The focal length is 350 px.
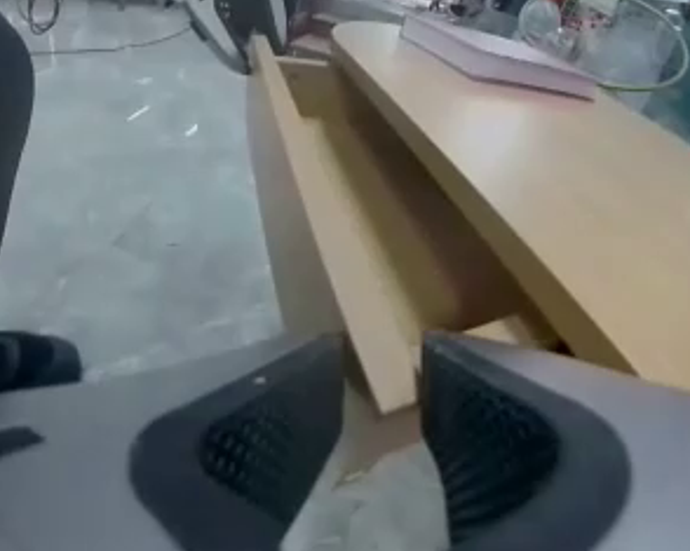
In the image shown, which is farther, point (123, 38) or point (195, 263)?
point (123, 38)

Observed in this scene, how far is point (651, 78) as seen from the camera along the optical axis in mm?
849

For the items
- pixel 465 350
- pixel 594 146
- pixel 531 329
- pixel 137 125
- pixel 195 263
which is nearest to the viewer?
pixel 465 350

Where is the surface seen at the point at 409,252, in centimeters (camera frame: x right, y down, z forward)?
(4.9, -1.7, 26.8)

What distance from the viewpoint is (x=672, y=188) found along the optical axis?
20.5 centimetres

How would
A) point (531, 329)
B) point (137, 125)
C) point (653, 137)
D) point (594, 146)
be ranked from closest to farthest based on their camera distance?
point (531, 329), point (594, 146), point (653, 137), point (137, 125)

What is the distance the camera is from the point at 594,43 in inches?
45.74

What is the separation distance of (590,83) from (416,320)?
0.410 m

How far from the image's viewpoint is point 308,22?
1.683m

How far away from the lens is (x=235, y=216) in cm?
77.5

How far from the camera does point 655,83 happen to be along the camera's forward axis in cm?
82.8

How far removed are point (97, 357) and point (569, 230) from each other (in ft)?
2.029

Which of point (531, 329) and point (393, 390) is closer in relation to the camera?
point (393, 390)

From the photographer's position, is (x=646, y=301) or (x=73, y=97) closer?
(x=646, y=301)

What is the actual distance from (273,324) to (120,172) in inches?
21.74

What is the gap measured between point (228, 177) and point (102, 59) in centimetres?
104.3

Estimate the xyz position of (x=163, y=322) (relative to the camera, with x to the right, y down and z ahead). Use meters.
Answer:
(-0.297, 0.088, 0.578)

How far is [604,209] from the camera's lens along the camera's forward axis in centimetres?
15.7

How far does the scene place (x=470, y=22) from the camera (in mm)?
1530

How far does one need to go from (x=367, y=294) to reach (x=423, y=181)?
0.233 meters

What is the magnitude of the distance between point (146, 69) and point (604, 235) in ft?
5.366

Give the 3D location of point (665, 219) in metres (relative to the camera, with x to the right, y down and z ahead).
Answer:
(0.193, -0.020, 0.166)

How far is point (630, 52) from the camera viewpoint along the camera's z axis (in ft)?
3.103
